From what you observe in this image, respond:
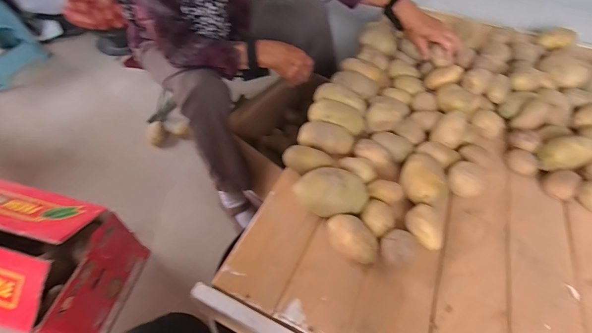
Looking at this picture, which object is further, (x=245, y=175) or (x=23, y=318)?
(x=245, y=175)

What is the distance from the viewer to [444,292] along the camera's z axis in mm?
469

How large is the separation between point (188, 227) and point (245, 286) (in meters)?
0.581

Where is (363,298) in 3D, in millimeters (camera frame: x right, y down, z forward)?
(97, 189, 455)

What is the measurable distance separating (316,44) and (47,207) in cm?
83.9

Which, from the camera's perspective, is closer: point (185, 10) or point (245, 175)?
point (185, 10)

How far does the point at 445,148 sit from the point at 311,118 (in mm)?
265

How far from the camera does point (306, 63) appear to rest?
77.0 cm

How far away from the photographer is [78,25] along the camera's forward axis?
1.450 meters

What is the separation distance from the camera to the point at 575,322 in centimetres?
45.1

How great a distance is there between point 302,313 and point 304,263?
7.3cm

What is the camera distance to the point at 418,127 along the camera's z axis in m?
0.658

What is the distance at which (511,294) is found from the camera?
1.567 feet

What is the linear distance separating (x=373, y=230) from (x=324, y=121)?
0.246 metres

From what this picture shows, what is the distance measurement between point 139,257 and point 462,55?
0.967 meters

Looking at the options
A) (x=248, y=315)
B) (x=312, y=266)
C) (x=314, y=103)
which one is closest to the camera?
(x=248, y=315)

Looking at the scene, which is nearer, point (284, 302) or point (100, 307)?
point (284, 302)

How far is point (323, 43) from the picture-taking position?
1014 millimetres

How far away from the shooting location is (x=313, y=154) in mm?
582

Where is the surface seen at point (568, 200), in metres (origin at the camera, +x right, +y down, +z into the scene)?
(0.500, 0.062, 0.583)

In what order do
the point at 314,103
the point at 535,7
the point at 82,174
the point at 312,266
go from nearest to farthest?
the point at 312,266 → the point at 314,103 → the point at 535,7 → the point at 82,174

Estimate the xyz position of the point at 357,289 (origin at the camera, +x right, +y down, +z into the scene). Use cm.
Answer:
(9.0, 17.9, 46.3)

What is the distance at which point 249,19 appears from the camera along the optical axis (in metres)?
0.928
